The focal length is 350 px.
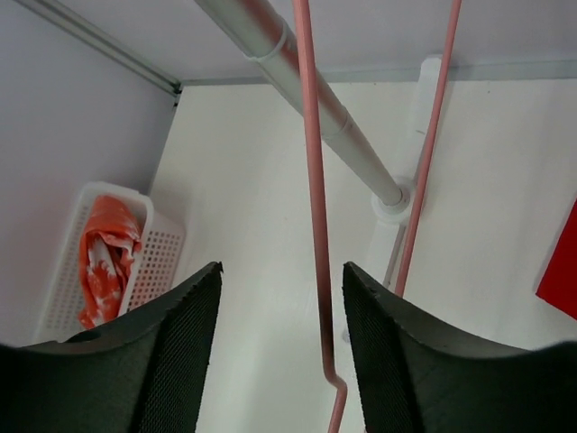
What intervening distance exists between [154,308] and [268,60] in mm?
106

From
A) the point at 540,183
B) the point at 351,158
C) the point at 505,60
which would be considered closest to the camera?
the point at 351,158

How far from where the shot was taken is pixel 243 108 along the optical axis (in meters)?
0.62

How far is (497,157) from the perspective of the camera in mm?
390

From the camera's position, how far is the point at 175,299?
0.327ft

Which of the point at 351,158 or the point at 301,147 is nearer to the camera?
the point at 351,158

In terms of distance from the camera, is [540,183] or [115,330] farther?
[540,183]

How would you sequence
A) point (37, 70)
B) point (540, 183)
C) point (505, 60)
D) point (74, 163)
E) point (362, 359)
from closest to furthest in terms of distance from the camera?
point (362, 359)
point (540, 183)
point (505, 60)
point (37, 70)
point (74, 163)

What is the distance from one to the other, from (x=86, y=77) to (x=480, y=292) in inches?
28.97

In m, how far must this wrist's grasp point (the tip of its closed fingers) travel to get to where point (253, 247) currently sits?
0.40

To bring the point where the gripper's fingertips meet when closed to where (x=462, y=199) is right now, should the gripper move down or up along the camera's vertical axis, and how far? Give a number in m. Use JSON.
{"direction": "up", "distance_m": 0.043}

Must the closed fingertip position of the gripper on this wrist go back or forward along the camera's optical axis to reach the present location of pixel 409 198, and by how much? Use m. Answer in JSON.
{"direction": "forward", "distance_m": 0.257}

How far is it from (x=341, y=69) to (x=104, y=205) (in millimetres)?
447

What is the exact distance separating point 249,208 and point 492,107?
1.181 ft

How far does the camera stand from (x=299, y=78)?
0.16 metres

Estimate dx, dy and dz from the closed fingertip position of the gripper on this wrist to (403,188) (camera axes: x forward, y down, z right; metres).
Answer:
(0.259, -0.057, 0.137)

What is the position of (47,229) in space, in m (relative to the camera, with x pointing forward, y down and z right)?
(0.659, 0.019, -0.455)

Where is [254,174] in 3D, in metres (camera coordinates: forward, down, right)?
(0.580, -0.074, -0.055)

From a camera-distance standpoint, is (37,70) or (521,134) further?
(37,70)

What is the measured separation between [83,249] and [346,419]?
1.370 ft

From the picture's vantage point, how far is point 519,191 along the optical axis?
37.2 cm

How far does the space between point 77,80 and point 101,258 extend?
1.166 ft

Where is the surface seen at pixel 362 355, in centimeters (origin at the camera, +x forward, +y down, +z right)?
(11.2, 4.4, 2.4)

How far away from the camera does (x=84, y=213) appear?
692 millimetres

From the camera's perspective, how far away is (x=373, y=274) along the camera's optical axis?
42.1cm

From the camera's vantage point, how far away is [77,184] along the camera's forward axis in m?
0.69

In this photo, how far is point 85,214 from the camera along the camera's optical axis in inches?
27.28
